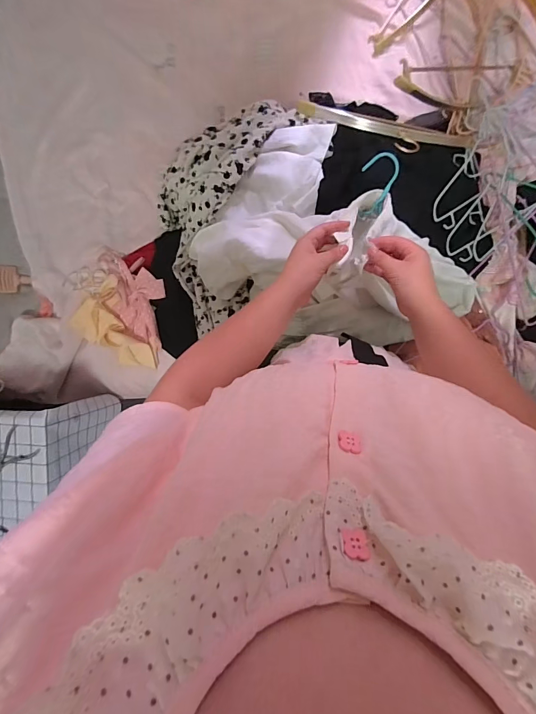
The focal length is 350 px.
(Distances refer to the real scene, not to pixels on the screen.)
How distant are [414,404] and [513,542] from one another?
0.310ft

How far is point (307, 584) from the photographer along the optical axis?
0.569ft

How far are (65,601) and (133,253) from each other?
85.0cm

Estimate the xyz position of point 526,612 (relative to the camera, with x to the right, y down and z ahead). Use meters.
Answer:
(0.112, 0.111, 0.152)

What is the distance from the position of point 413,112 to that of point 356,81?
0.518 feet

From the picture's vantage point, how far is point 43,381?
91.0 centimetres

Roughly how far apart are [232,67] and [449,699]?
1107 mm

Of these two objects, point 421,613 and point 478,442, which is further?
point 478,442

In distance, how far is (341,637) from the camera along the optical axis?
16.3 cm

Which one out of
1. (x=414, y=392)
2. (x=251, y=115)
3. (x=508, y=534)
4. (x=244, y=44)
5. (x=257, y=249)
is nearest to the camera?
(x=508, y=534)

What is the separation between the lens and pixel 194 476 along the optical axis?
0.209 metres

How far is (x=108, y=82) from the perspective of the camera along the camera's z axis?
862 millimetres

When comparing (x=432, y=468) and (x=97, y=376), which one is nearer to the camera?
(x=432, y=468)

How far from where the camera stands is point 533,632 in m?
0.149

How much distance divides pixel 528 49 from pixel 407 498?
3.359 feet

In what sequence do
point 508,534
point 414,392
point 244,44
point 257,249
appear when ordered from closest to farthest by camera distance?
point 508,534 → point 414,392 → point 257,249 → point 244,44

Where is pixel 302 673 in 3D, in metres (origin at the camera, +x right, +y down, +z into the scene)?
(0.015, 0.136, 0.151)

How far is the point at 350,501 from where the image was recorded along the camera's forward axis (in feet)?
0.658

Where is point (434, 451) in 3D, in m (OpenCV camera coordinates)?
(0.105, 0.060, 0.221)

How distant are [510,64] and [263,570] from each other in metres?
1.081

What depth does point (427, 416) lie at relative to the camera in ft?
0.790

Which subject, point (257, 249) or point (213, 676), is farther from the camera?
point (257, 249)

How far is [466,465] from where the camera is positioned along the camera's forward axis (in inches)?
8.40
